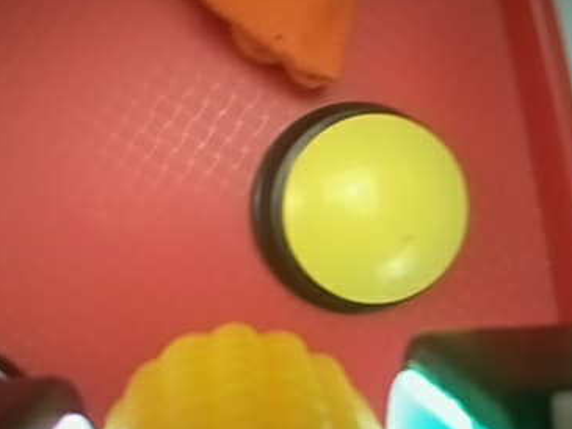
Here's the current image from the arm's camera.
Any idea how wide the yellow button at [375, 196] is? 69 mm.
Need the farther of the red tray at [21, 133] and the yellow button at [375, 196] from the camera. The red tray.
